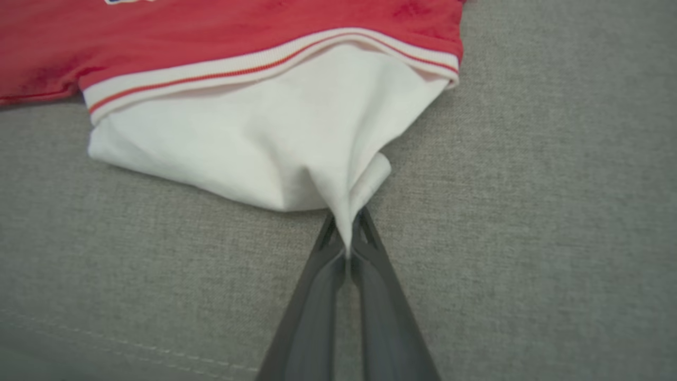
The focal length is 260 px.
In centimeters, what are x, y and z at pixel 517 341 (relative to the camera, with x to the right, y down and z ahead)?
(5.5, 4.7, 7.9)

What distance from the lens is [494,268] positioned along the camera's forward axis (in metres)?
0.09

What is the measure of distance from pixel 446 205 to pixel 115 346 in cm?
13.4

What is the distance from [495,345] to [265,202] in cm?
8.7

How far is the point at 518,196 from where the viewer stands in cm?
9.3

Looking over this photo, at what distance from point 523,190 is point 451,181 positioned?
0.03 metres

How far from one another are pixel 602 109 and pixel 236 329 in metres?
0.17

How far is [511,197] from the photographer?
0.305 ft

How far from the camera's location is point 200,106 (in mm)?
100

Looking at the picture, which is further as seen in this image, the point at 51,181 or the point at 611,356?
the point at 51,181

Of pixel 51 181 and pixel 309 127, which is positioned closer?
pixel 309 127

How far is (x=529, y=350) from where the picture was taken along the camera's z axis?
0.08 meters

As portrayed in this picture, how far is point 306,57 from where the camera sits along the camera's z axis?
103mm

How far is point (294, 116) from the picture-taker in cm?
8.9

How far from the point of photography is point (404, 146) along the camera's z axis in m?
0.10

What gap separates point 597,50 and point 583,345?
0.419ft

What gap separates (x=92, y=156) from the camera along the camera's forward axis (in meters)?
0.10

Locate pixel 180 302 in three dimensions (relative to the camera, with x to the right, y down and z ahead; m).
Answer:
(-0.057, 0.041, 0.093)

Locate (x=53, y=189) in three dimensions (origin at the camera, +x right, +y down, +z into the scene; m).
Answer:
(-0.126, 0.000, 0.109)

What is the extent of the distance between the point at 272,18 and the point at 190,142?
75 millimetres

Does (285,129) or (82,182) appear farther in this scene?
(82,182)
